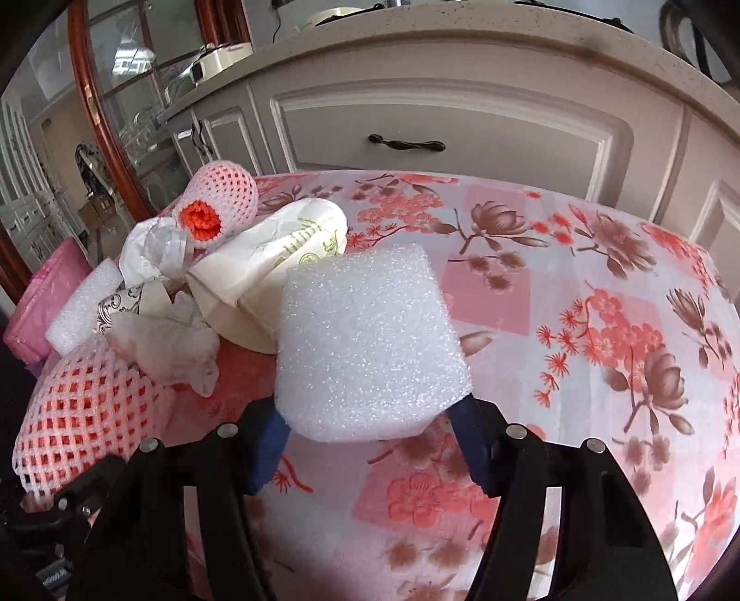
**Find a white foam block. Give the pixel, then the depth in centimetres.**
column 366, row 342, 9.0 centimeters

